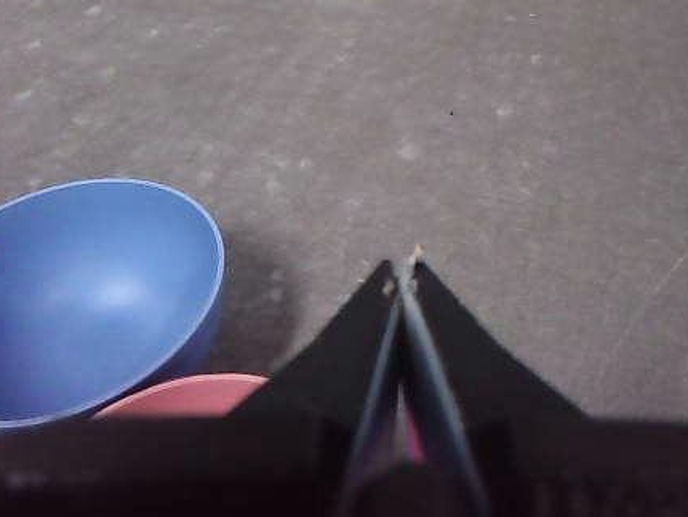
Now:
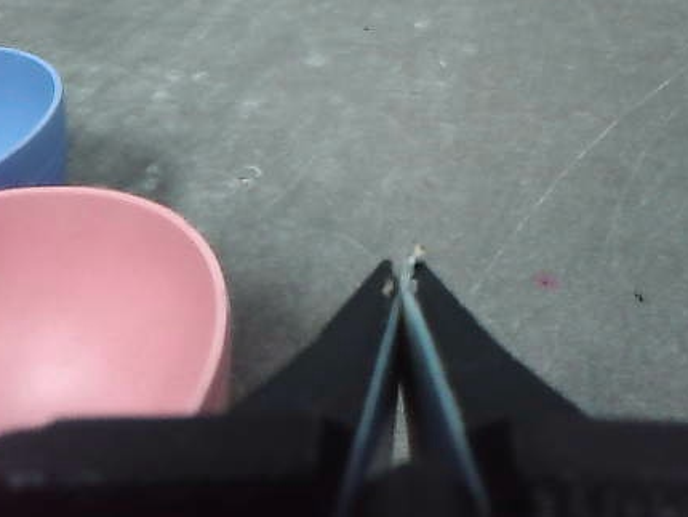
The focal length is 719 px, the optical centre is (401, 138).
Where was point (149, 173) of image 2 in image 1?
[274, 281]
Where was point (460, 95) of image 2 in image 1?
[543, 207]
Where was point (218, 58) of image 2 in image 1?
[319, 142]
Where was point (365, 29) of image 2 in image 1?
[451, 114]
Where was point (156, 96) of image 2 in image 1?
[268, 187]
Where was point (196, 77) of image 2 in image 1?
[301, 165]
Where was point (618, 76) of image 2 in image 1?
out of view
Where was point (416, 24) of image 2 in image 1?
[499, 112]
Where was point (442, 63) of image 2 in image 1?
[524, 164]
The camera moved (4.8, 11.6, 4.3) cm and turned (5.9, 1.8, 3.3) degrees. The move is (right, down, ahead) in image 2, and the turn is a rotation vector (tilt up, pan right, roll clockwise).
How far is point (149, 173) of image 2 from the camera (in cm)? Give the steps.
Match in image 1: (274, 281)
Lens distortion: small
With the camera's turn undone = (274, 281) rotated by (-5.9, -1.8, -3.3) degrees = (258, 369)
Parallax in y = 369 - 173 = 196 px
Pixels from centre = 369 - 138 = 231 px
Depth = (focal length * move down - pixels from centre * move ahead) / parallax = (719 * 11.6 - 231 * 4.3) / 196 = (8340.4 - 993.3) / 196 = 7347.1 / 196 = 37.5 cm
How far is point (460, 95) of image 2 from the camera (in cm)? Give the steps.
Match in image 1: (543, 207)
Lens distortion: small
With the camera's turn undone = (543, 207) rotated by (-5.9, -1.8, -3.3) degrees = (527, 274)
Parallax in y = 274 - 95 = 179 px
Pixels from centre = 274 - 138 = 136 px
Depth = (focal length * move down - pixels from centre * move ahead) / parallax = (719 * 11.6 - 136 * 4.3) / 179 = (8340.4 - 584.8) / 179 = 7755.6 / 179 = 43.3 cm
